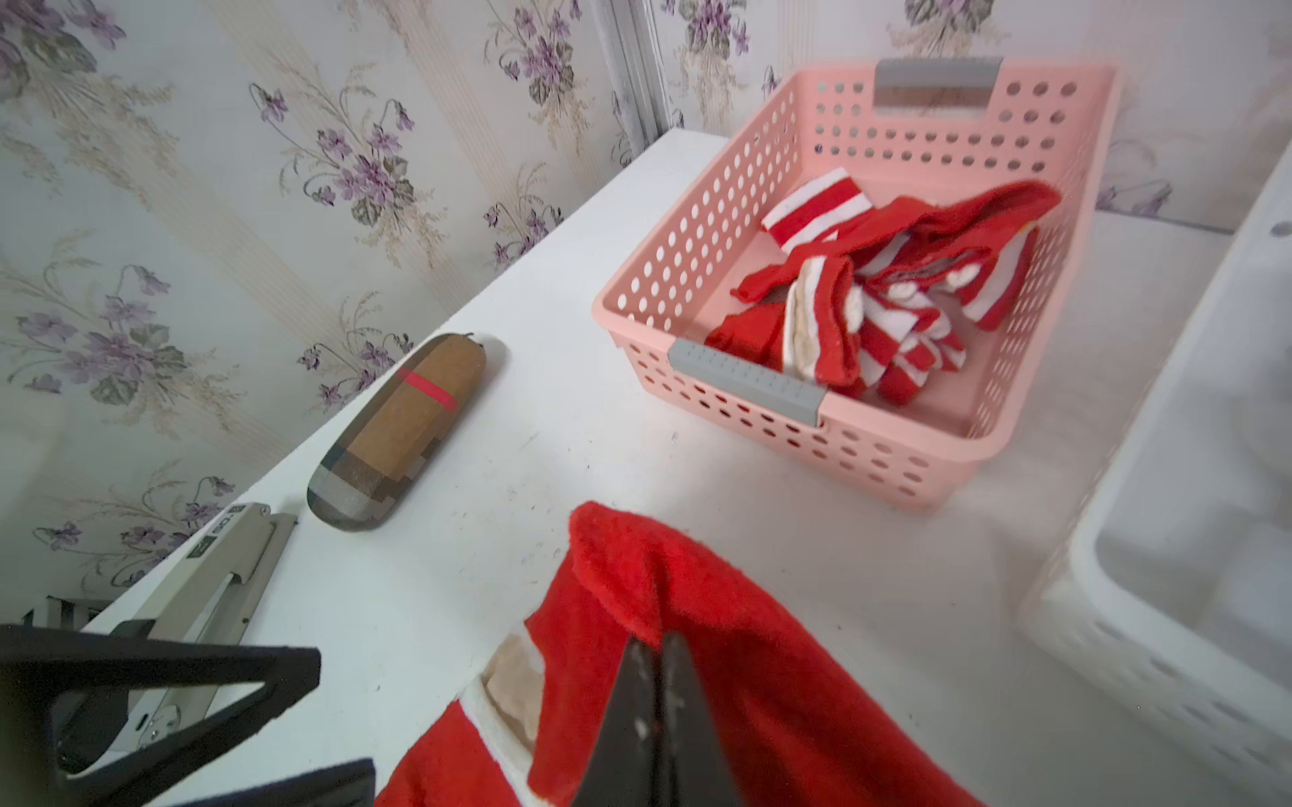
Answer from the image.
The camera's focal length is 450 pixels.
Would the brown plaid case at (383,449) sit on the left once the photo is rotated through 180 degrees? no
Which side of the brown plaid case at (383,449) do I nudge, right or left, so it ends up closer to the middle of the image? left
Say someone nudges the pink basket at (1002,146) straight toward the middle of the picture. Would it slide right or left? left
